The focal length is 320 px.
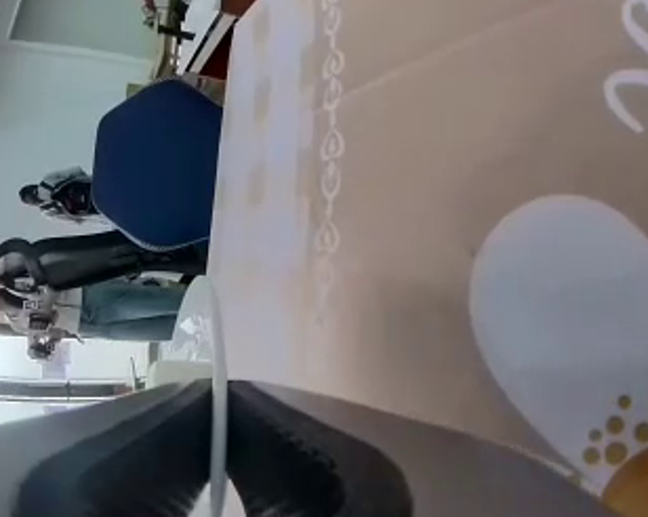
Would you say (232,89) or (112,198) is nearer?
(232,89)

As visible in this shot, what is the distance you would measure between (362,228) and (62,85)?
3.862m

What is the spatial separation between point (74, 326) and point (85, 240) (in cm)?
82.9

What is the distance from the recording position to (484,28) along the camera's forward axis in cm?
9.8

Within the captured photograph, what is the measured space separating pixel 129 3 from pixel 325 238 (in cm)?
444.8

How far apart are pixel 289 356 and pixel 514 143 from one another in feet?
0.518

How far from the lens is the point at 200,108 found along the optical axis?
0.715m

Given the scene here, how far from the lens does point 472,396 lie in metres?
0.108

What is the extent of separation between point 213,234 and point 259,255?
9.2cm

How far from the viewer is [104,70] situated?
2.519 meters

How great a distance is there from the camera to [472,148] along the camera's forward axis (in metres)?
0.109

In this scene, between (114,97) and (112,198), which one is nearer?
(112,198)

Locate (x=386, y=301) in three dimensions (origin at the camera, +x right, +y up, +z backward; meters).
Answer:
(0.026, -0.018, -0.140)

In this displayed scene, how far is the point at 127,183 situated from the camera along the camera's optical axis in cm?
68.7

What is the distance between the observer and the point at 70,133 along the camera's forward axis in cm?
240.5

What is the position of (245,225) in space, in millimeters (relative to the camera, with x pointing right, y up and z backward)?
(-62, 26, -247)

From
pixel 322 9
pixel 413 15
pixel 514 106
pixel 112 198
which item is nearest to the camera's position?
pixel 514 106

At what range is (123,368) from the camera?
10.480 ft

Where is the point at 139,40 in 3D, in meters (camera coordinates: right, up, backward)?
(-1.998, 2.554, -2.733)

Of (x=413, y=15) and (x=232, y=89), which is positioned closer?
(x=413, y=15)

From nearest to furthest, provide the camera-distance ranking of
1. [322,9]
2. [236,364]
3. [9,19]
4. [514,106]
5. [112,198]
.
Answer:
[514,106]
[322,9]
[236,364]
[112,198]
[9,19]

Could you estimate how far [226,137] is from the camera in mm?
280

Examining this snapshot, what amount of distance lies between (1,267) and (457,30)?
1.150m
